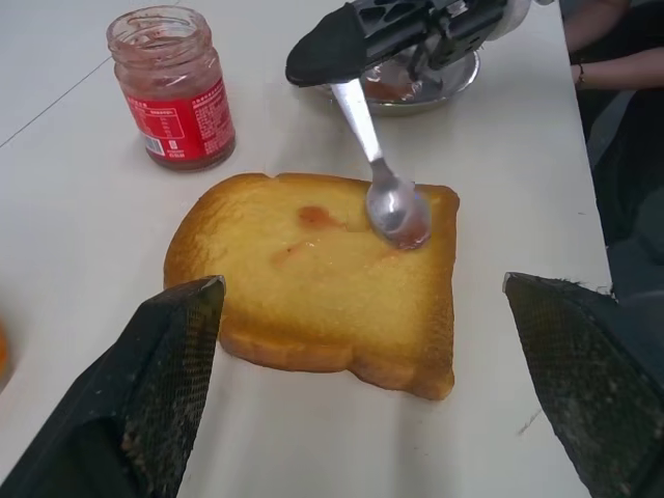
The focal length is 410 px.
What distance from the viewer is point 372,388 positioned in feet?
0.590

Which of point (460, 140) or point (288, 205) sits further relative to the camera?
point (460, 140)

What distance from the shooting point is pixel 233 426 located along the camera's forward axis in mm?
170

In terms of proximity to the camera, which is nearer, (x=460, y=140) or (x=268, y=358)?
(x=268, y=358)

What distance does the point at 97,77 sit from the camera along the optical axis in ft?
1.141

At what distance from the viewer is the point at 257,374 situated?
0.184 meters

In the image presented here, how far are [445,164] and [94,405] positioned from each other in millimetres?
251

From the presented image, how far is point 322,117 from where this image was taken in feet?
0.991

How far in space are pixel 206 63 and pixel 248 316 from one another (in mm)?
151

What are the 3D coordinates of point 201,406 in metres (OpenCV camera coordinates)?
(-0.027, 0.031, 0.084)

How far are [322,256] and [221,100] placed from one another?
128 mm

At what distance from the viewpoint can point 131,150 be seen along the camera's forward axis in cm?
28.5

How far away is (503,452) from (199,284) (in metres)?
0.143

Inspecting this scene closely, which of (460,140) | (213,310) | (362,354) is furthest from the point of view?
(460,140)

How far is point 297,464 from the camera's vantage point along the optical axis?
16.1 cm

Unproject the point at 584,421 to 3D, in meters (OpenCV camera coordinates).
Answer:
(0.044, 0.030, 0.072)

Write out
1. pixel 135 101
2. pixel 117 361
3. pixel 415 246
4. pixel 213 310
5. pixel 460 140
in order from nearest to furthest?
pixel 117 361, pixel 213 310, pixel 415 246, pixel 135 101, pixel 460 140

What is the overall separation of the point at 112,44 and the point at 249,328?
0.168 metres

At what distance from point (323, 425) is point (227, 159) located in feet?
0.607

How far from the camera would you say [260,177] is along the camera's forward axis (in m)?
0.232

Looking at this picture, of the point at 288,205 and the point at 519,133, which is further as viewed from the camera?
the point at 519,133

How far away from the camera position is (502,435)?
0.548ft

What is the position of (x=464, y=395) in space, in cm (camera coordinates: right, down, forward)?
(5.7, 6.1, 17.7)
